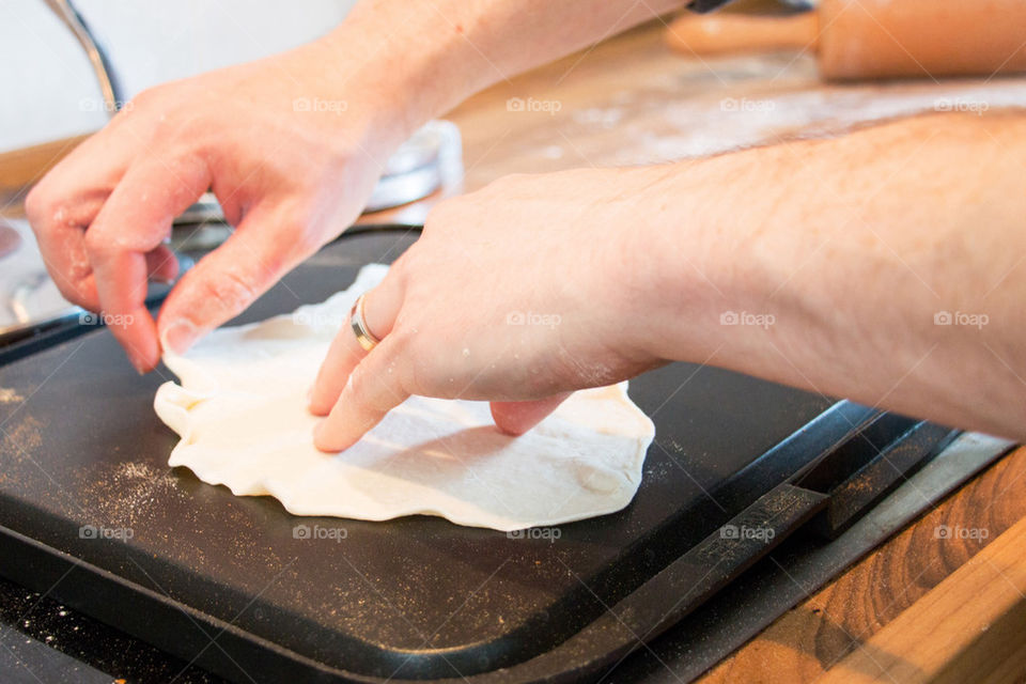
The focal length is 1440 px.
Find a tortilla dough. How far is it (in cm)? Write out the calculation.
Location: (402, 448)
Opposite edges: (158, 397), (637, 482)
Size in the image = √((637 - 158)² + (482 - 397)²) = 486 px
Real size ≈ 18.5 cm
Distance from the camera = focal length · real size / size in the image = 1440 · 18.5 / 486 = 54.8 cm
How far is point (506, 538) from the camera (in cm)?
49.6
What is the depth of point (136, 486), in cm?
53.9
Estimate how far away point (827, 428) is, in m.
0.550
